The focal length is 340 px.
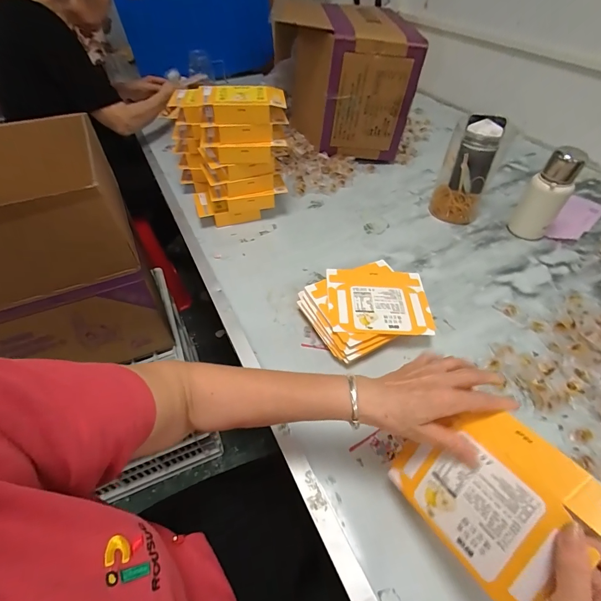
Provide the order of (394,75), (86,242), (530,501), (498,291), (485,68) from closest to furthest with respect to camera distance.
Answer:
(530,501)
(86,242)
(498,291)
(394,75)
(485,68)

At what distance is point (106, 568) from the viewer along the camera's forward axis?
0.690 feet

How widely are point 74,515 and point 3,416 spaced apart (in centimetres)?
7.2

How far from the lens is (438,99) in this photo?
129.8cm

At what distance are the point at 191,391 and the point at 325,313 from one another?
0.274 metres

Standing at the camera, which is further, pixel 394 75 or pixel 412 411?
pixel 394 75

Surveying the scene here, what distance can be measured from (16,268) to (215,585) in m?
0.539

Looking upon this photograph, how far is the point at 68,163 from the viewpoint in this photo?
75.1 cm

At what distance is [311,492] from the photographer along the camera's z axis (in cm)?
41.3

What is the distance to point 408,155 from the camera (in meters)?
1.009

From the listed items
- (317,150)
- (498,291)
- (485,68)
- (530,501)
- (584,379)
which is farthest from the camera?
(485,68)

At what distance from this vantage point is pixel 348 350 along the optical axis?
1.696 ft

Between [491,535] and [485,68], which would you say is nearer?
[491,535]

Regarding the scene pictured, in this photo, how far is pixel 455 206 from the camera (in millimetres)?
766

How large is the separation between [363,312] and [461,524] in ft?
1.003

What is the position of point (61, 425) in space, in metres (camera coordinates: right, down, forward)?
(-0.156, 0.081, 0.220)

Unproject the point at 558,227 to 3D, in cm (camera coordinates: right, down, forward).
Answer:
(61.8, -17.5, 80.7)

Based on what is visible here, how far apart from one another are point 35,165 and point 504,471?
0.999m

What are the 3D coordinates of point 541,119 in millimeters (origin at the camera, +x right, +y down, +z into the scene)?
(913, -685, 1277)

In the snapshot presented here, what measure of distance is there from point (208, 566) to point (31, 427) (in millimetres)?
284

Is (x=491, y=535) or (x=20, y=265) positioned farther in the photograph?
(x=20, y=265)

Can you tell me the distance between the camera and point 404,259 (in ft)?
2.319

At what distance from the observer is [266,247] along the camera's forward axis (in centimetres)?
73.8
